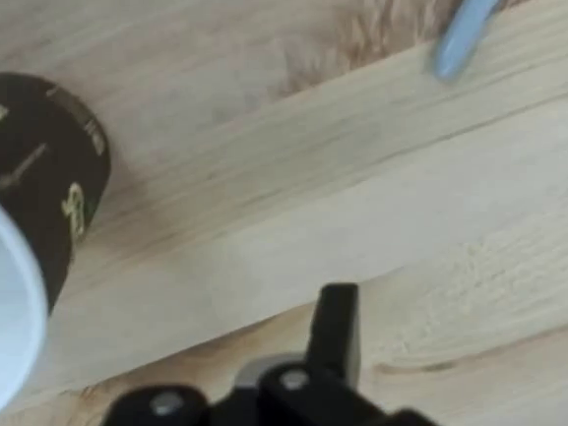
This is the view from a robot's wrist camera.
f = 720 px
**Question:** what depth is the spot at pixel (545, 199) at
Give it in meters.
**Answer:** 0.288 meters from the camera.

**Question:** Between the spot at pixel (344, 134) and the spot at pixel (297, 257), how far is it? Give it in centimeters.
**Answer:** Best guess: 5.7 centimeters.

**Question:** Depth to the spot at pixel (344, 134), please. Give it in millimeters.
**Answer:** Close to 284 millimeters.

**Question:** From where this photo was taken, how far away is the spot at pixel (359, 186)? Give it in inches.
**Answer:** I'd say 11.5 inches.

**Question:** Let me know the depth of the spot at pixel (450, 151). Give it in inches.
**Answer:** 11.1 inches or so.

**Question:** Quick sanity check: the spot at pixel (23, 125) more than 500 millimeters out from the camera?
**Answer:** No

